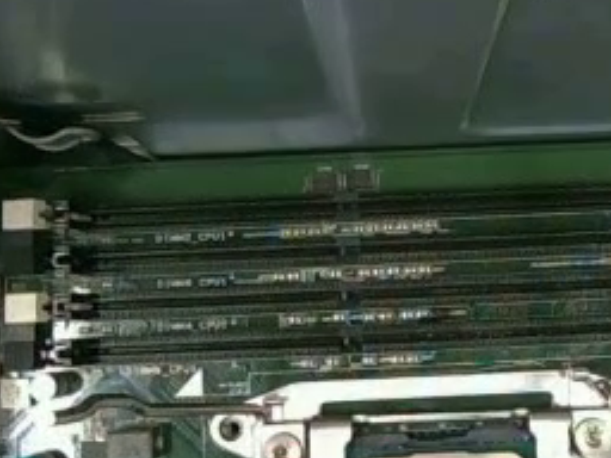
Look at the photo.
[request] Taking 9.6 cm as the threshold, is pixel (108, 165) beyond it from the camera?
a) No
b) Yes
[reply] b
[request] Check which of pixel (65, 411) and pixel (32, 8) is farther from the camera.
a) pixel (65, 411)
b) pixel (32, 8)
[reply] a
[request] What's the depth of pixel (110, 220) in this frame?
a) 223.7 cm
b) 48.3 cm
c) 22.4 cm
d) 103.9 cm
[reply] c
[request] Does pixel (22, 227) fall at a range of less than 52 cm from the camera?
a) No
b) Yes
[reply] b
[request] How far from pixel (65, 411) is pixel (22, 227)?
a) 7.0 cm
b) 4.4 cm
[reply] b
[request] What is the depth value of pixel (402, 22)?
a) 6.7 cm
b) 13.5 cm
[reply] b
